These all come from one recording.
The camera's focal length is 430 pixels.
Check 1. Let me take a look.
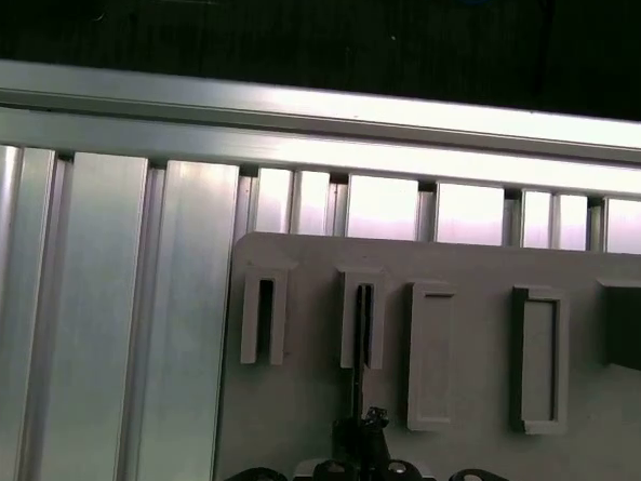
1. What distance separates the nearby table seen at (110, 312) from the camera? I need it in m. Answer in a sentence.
The z-distance from the camera to the nearby table seen at (110, 312) is 0.180 m.
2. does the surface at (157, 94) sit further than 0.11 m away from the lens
yes
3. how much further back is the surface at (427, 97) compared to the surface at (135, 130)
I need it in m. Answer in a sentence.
The depth of the surface at (427, 97) exceeds that of the surface at (135, 130) by 0.841 m.
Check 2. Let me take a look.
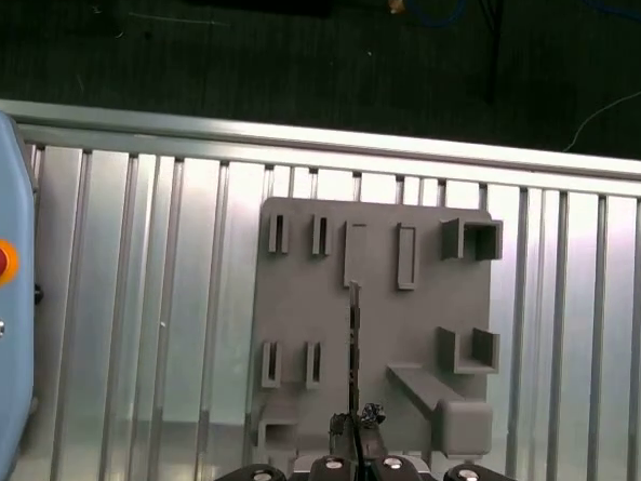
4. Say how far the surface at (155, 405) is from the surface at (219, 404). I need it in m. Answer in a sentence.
The straight-line distance between the surface at (155, 405) and the surface at (219, 404) is 0.055 m.
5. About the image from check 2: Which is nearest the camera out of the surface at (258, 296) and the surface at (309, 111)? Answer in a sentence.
Between the surface at (258, 296) and the surface at (309, 111), the one closer to the camera is the surface at (258, 296).
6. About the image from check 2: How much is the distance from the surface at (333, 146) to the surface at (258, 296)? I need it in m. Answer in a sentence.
A straight line from the surface at (333, 146) to the surface at (258, 296) would be 0.150 m long.
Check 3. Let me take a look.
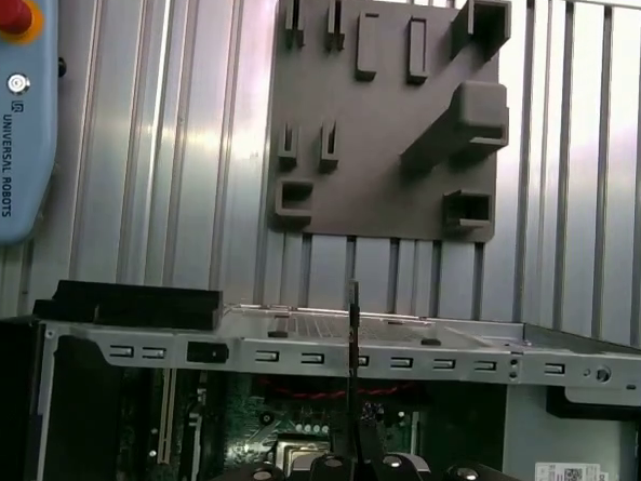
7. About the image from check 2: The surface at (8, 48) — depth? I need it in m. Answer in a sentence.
The distance between the lens and the surface at (8, 48) is 1.169 m.
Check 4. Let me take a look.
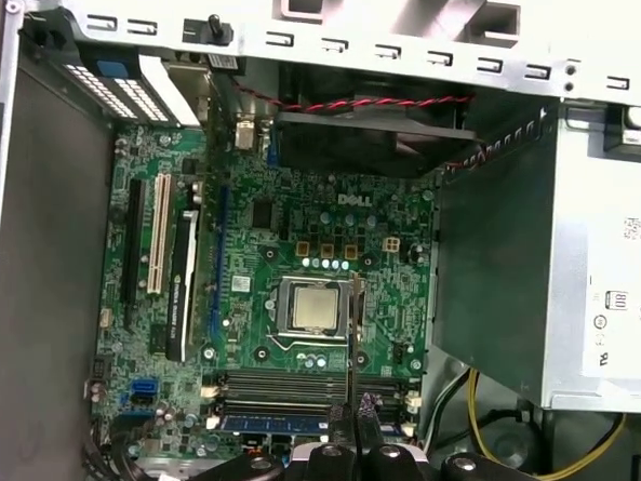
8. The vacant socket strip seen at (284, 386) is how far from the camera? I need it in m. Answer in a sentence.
From where the picture was taken, the vacant socket strip seen at (284, 386) is about 0.319 m away.
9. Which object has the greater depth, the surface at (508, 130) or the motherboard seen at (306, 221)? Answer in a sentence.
From the camera's viewpoint, the farther of the surface at (508, 130) and the motherboard seen at (306, 221) is the motherboard seen at (306, 221).
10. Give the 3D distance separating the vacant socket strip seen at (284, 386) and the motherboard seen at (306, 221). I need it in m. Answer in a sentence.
The motherboard seen at (306, 221) lies at a distance from the vacant socket strip seen at (284, 386) of about 0.126 m.
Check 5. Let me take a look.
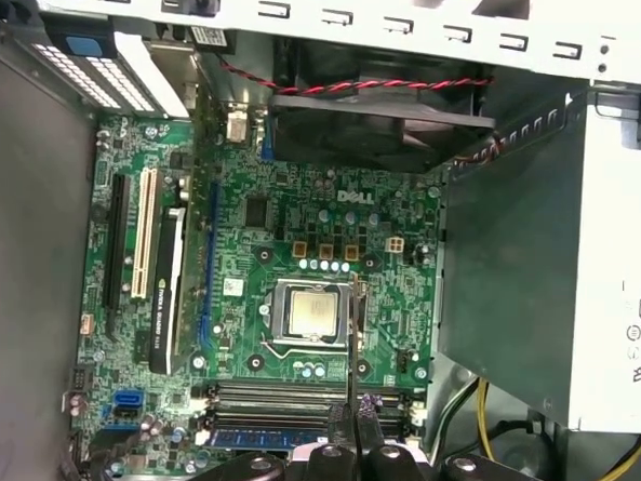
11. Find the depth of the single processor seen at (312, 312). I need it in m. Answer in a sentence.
From the viewpoint of this photo, the single processor seen at (312, 312) is 0.298 m away.
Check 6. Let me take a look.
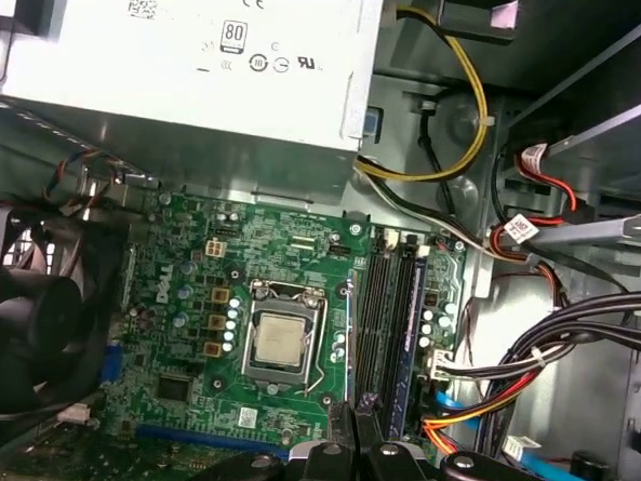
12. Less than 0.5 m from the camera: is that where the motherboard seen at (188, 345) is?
yes
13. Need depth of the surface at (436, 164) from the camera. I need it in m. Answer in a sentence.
Looking through the camera, the surface at (436, 164) is about 0.306 m away.
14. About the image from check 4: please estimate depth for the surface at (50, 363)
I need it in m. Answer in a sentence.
The depth of the surface at (50, 363) is 0.255 m.
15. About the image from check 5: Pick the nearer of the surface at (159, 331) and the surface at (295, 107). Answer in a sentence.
The surface at (159, 331) and the surface at (295, 107) differ in depth, and the closer of them is the surface at (295, 107).
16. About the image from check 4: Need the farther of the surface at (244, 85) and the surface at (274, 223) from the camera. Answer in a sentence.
Of the two, the surface at (244, 85) and the surface at (274, 223), the farther is the surface at (274, 223).
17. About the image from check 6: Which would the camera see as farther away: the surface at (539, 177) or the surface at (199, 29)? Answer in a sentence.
Measured from the camera, the farther of the surface at (539, 177) and the surface at (199, 29) is the surface at (539, 177).
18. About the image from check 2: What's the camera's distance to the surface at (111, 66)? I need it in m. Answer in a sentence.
In camera coordinates, the surface at (111, 66) has a depth of 1.180 m.
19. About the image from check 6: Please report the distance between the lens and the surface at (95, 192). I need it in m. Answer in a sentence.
The surface at (95, 192) has a depth from the camera of 0.257 m.
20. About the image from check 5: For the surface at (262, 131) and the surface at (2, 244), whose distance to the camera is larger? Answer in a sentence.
From the camera's viewpoint, the farther of the surface at (262, 131) and the surface at (2, 244) is the surface at (262, 131).
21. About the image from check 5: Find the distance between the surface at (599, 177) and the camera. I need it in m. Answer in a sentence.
The surface at (599, 177) has a depth from the camera of 0.176 m.
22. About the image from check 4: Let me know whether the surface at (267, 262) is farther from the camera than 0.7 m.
no
